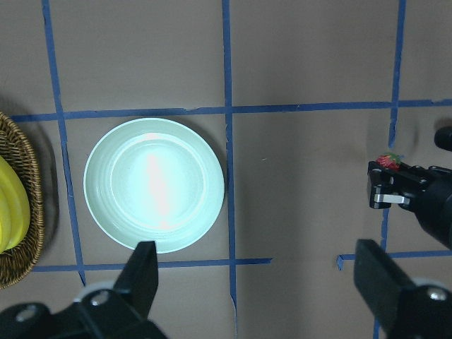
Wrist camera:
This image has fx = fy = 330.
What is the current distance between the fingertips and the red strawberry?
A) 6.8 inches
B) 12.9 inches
B) 12.9 inches
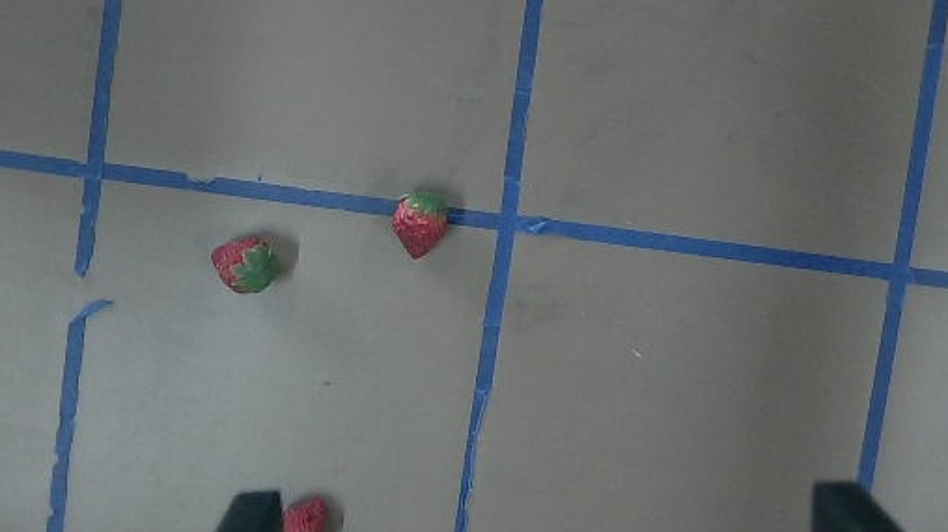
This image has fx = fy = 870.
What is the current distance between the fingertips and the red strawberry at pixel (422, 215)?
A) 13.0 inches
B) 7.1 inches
A) 13.0 inches
